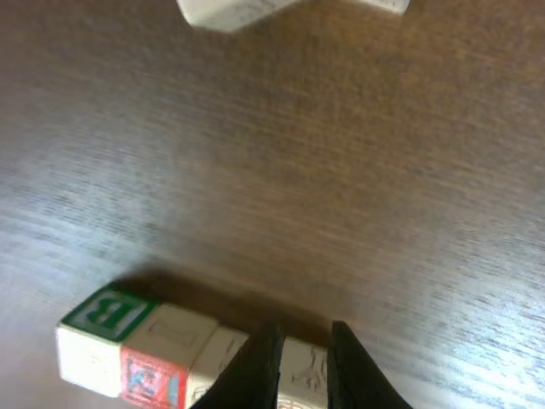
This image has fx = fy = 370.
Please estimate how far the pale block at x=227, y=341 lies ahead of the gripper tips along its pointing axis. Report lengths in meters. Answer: I'd say 0.048 m.
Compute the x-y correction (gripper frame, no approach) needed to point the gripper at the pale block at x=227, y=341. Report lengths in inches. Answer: Move 1.3 in left and 1.9 in down.
